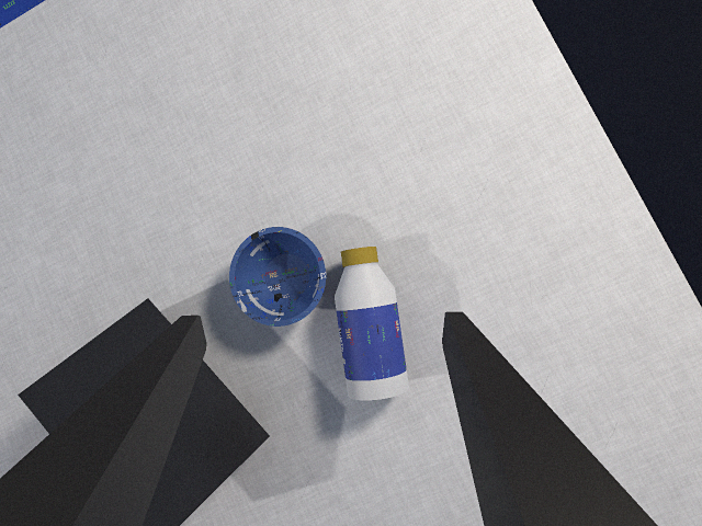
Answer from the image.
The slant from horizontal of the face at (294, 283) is 0°.
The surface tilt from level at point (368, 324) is 4°.
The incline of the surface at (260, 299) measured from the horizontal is 57°.
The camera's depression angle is 82°.
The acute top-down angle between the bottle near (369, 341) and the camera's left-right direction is 82°.
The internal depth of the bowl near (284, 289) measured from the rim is 3 centimetres.
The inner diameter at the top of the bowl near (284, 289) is 7 centimetres.
